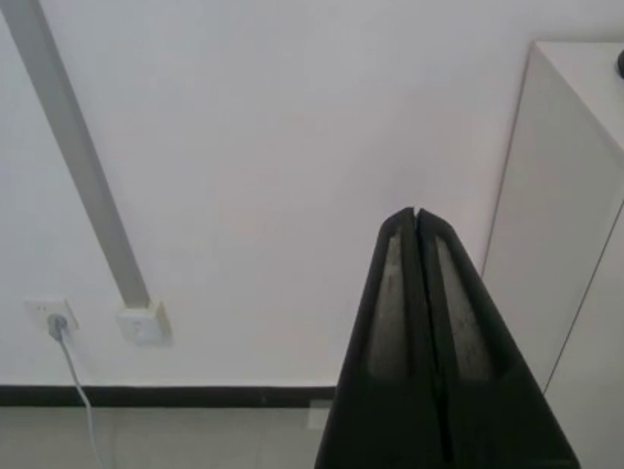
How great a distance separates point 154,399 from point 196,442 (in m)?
0.123

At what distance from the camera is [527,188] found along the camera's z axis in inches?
22.04

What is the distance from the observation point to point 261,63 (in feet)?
1.970

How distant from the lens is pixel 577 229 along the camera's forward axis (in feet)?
1.391

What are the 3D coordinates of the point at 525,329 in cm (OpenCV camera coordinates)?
(25.6, 11.4, 57.0)

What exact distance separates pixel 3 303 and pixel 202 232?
15.50 inches

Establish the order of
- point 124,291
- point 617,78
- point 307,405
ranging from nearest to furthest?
1. point 617,78
2. point 124,291
3. point 307,405

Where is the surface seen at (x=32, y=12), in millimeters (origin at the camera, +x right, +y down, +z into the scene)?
(-298, -238, 587)

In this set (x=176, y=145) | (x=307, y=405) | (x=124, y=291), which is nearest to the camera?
(x=176, y=145)

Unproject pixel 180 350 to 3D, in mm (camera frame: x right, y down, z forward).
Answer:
(-237, 214, 950)

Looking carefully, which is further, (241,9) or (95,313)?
(95,313)

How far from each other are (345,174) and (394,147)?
77 millimetres

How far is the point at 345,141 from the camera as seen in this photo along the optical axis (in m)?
0.652

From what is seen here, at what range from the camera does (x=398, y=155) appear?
655 mm

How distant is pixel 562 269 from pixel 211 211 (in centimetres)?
48.1

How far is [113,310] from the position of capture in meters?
0.889

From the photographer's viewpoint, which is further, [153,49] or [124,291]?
[124,291]

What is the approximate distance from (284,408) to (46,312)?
0.467 m

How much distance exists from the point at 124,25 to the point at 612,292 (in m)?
0.577

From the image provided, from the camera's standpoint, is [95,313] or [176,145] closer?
[176,145]

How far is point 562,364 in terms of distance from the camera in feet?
1.558

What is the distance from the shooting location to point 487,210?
0.696 metres

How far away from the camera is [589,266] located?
1.315 ft
